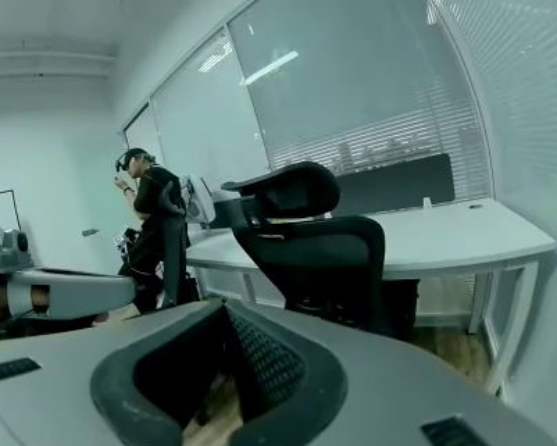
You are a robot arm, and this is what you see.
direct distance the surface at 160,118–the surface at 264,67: 1.34m.
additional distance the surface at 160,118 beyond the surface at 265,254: 1.11m.
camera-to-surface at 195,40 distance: 1.36m.
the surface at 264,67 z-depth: 1.21m.
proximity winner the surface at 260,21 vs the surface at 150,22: The surface at 260,21.
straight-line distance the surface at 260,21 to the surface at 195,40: 0.71m.
